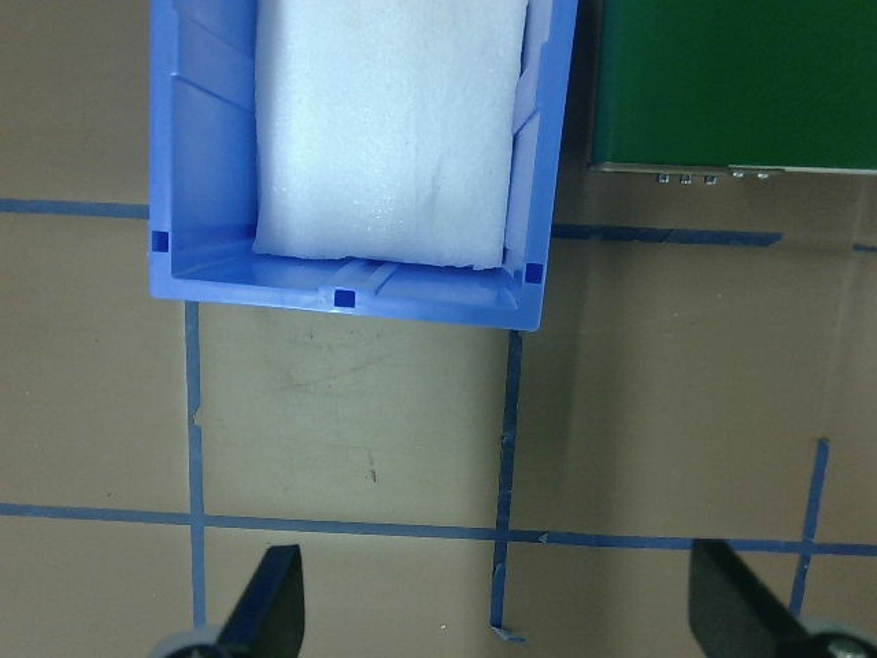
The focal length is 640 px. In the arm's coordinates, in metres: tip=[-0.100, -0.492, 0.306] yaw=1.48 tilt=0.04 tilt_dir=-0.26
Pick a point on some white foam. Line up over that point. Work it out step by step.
White foam: pixel (385, 96)
Where the gripper would land: (464, 346)
Gap right in the picture ≈ -0.049 m
Gap up in the picture ≈ 0.169 m
Picture right, in the arm's axes = (cos(yaw), sin(yaw)) = (cos(1.48), sin(1.48)) = (0.091, 0.996)
Picture up, in the arm's axes = (-sin(yaw), cos(yaw)) = (-0.996, 0.091)
Move = gap right * picture right + gap up * picture up = -0.049 * (0.091, 0.996) + 0.169 * (-0.996, 0.091) = (-0.173, -0.033) m
Goal = tip + move = (-0.100, -0.492) + (-0.173, -0.033) = (-0.273, -0.525) m
Distance to move = sqrt((-0.173)^2 + (-0.033)^2) = 0.176 m
Lined up already (within 0.02 m)? 0.176 >= 0.02, so no
